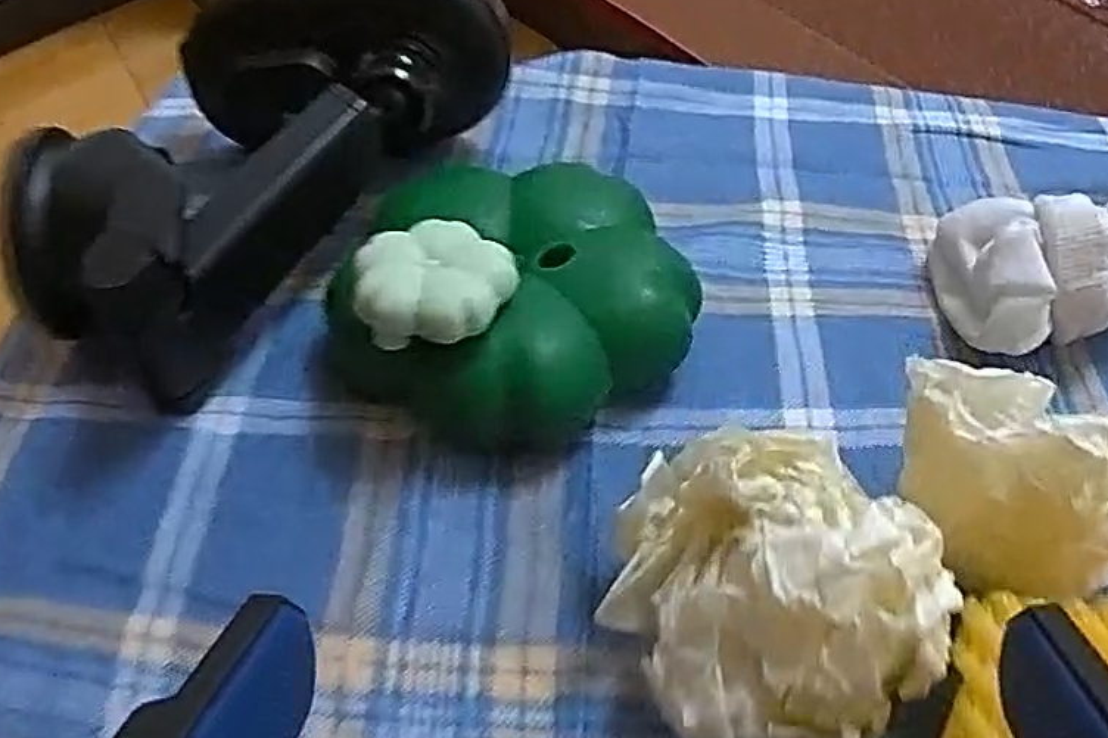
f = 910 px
the green toy seen at <600, 310> grip opening: 9.4 cm
the tissue seen at <789, 603> camera depth: 14.5 cm
viewer distance to the green toy seen at <600, 310>: 21.9 cm
